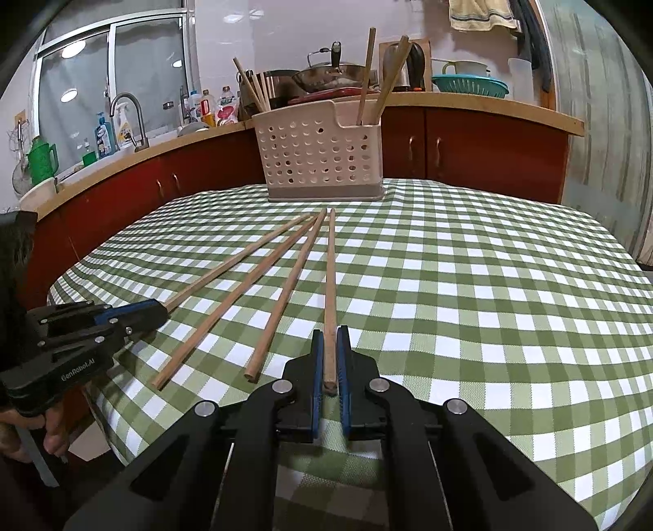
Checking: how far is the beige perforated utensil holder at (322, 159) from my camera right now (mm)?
320 millimetres
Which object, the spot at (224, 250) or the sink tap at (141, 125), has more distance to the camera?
the sink tap at (141, 125)
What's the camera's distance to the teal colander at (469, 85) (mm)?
546 millimetres
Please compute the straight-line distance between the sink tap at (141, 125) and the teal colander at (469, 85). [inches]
55.5 inches
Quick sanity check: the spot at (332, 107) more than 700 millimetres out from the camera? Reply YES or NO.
NO
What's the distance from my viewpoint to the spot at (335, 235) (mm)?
255 millimetres
